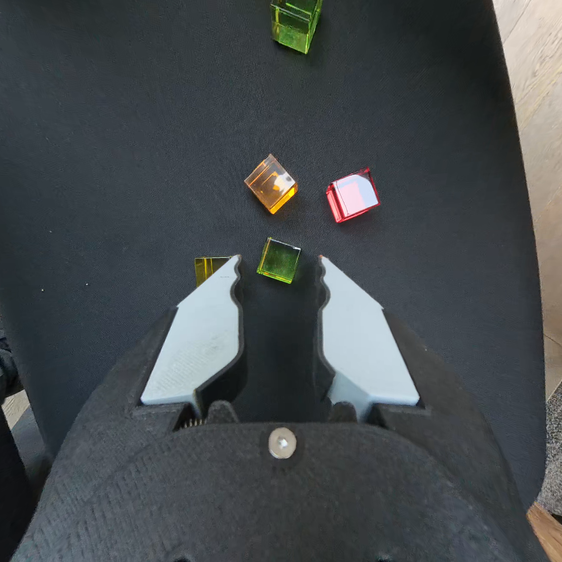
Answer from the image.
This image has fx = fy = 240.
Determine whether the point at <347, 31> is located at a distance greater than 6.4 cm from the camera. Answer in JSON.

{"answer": true}

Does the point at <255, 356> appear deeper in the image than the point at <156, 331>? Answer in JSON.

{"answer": true}

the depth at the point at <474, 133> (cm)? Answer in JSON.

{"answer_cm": 16.8}

